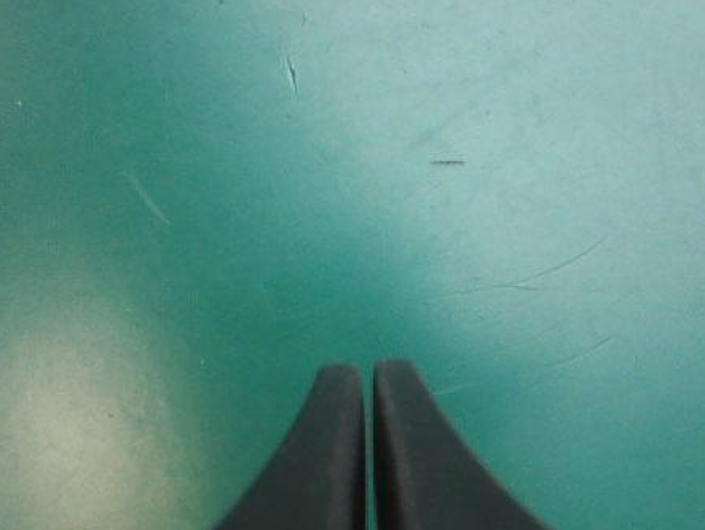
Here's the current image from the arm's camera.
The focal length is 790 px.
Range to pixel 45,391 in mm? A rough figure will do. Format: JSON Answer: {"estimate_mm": 227}
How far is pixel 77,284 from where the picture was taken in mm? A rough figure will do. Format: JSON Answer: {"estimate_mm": 226}
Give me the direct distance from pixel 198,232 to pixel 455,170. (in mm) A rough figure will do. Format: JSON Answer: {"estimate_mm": 76}
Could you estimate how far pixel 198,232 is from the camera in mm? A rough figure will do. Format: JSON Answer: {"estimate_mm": 225}
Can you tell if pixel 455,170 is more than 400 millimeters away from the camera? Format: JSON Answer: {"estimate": false}
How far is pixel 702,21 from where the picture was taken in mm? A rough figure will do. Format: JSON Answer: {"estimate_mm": 222}
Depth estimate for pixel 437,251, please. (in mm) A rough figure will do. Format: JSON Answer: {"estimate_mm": 225}
